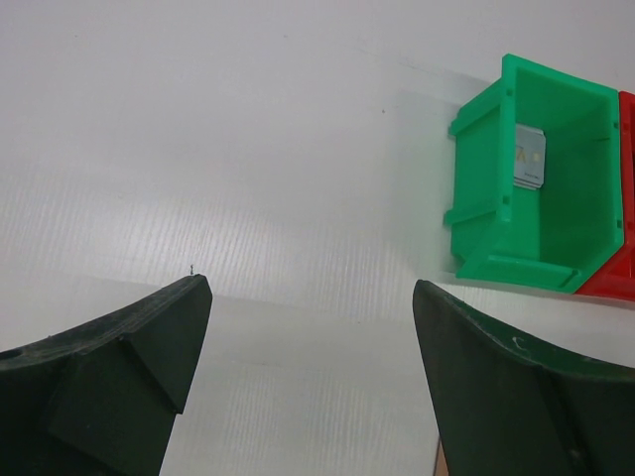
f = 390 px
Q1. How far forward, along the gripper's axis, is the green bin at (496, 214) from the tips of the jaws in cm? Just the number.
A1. 11.8

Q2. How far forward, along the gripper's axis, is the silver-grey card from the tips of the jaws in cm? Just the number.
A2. 22.9

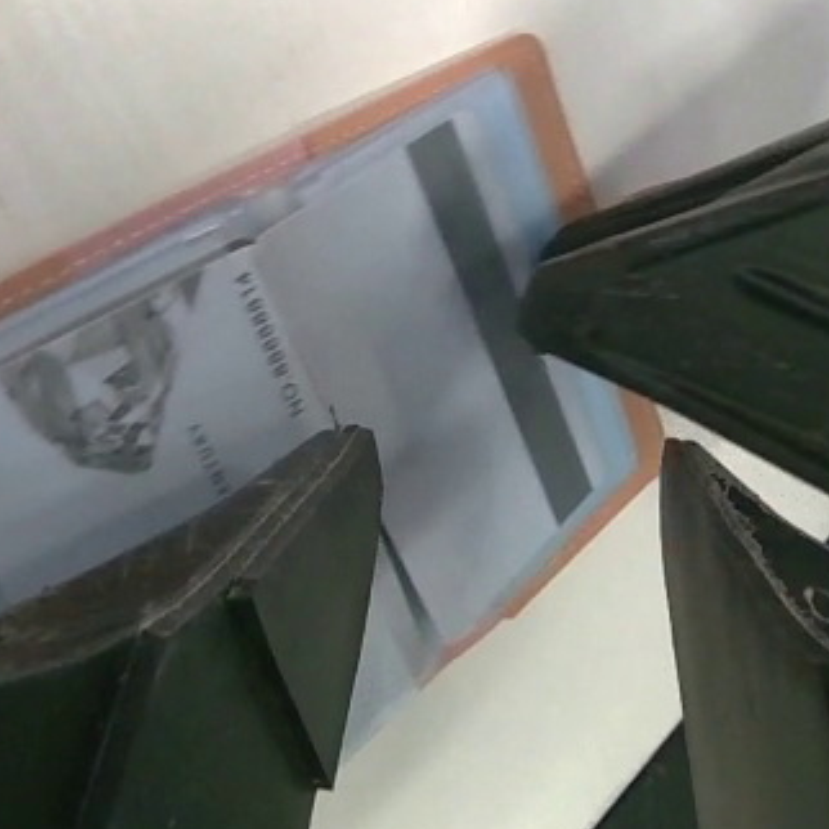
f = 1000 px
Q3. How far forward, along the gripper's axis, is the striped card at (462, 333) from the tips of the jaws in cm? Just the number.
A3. 3.0

